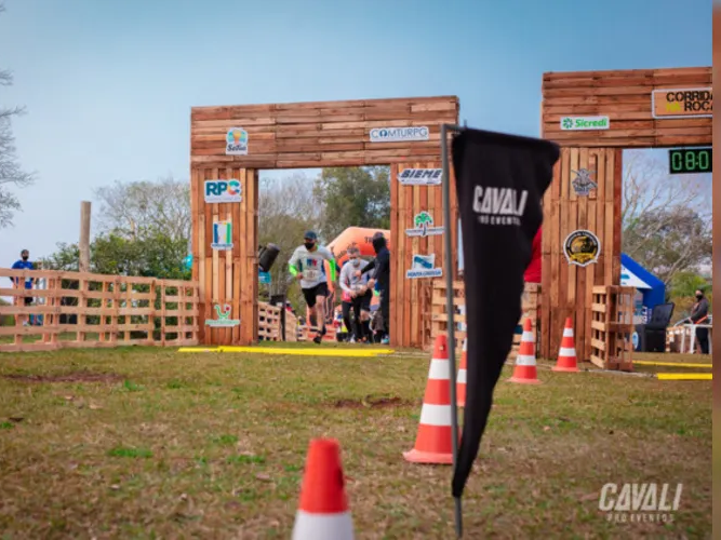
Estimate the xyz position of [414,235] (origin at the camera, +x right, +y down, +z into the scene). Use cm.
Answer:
(91, -58, 1445)

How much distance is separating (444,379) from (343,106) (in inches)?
408

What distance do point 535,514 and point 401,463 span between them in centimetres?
104

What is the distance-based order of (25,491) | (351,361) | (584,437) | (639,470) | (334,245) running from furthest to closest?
(334,245), (351,361), (584,437), (639,470), (25,491)

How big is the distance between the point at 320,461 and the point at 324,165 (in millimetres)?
12691

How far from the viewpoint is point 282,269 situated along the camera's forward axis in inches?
1310

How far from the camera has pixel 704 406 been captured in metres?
7.34

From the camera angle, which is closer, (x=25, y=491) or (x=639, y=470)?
(x=25, y=491)

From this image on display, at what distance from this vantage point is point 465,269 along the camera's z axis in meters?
3.00

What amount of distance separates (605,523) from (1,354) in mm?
8688

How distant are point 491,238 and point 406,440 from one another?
8.75 feet

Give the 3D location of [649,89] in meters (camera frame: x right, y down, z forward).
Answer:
(4.31, -2.71, 12.95)

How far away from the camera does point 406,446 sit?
5165mm

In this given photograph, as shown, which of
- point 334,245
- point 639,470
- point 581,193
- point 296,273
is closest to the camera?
point 639,470

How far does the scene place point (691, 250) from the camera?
31.3 m

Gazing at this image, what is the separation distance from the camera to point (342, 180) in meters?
35.8

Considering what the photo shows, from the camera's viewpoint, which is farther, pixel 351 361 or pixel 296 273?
pixel 296 273

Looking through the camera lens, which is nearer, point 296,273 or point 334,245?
point 296,273

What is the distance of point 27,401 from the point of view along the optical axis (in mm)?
6474

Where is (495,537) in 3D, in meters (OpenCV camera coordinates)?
(0.55, 1.08, 3.47)

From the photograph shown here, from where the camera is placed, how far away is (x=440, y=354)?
4.87m

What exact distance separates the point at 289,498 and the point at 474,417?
49.2 inches

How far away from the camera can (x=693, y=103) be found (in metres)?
12.9
